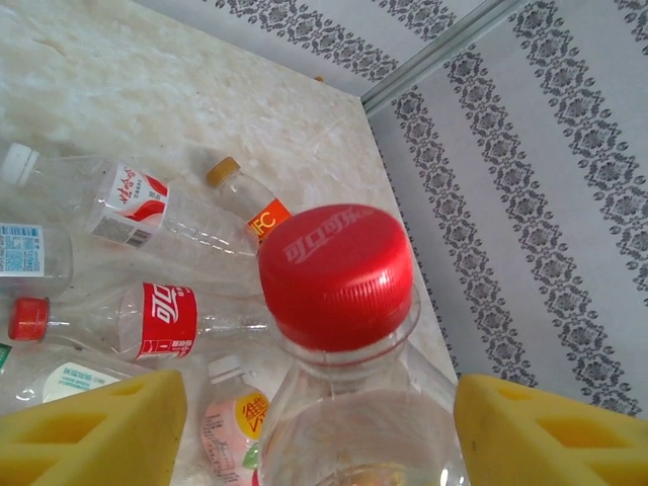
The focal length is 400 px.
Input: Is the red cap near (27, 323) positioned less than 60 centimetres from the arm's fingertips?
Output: yep
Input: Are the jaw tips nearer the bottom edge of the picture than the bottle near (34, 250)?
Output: Yep.
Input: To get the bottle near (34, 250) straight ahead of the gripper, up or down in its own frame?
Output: The gripper should go down.
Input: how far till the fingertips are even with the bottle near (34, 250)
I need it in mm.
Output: About 179 millimetres, forward only.
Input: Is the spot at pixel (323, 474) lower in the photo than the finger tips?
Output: Yep.
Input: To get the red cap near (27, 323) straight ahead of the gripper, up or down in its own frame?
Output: You'd move down.
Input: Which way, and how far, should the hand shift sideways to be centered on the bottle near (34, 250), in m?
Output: Maybe 0.202 metres left.
